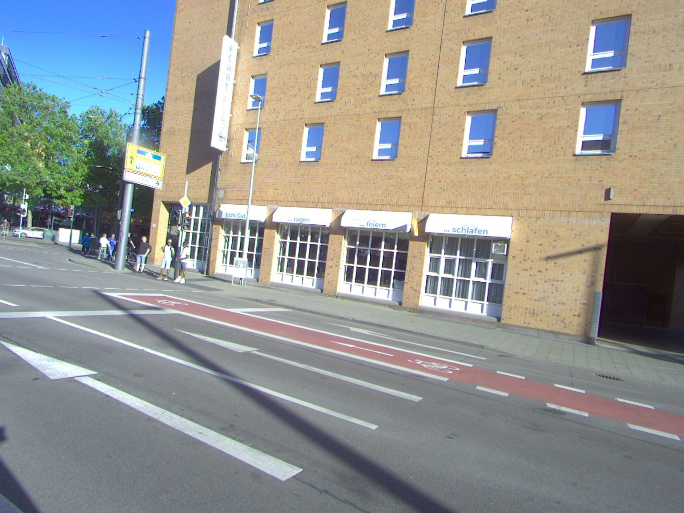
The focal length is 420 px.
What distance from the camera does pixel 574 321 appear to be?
14764mm

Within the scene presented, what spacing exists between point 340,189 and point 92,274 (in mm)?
11329

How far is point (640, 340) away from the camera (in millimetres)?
16736

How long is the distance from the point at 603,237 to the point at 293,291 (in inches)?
492

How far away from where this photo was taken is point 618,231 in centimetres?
1882

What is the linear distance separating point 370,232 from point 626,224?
9.87 meters

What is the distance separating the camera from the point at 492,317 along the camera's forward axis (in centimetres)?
1608

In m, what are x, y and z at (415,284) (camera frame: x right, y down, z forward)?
(2.99, 1.13, 17.49)

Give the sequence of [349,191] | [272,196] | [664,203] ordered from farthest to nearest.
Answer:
[272,196] → [349,191] → [664,203]

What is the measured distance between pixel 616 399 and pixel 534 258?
8.67 m

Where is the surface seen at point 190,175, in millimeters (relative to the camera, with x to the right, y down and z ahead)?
(-8933, -4552, 24488)

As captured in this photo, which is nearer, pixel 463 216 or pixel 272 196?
pixel 463 216

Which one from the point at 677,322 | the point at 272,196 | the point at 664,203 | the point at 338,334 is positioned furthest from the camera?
the point at 677,322

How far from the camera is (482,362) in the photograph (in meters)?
9.33

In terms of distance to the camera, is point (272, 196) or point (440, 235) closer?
point (440, 235)

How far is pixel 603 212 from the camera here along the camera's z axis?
48.0ft

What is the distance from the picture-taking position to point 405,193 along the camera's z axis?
18.0m

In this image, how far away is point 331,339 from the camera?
31.1ft

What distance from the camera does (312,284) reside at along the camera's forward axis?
66.0ft

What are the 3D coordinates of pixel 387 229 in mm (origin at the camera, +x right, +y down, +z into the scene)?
(1865, -1093, 17857)

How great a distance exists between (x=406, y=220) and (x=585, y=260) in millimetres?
6467

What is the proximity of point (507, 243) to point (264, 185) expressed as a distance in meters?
11.9
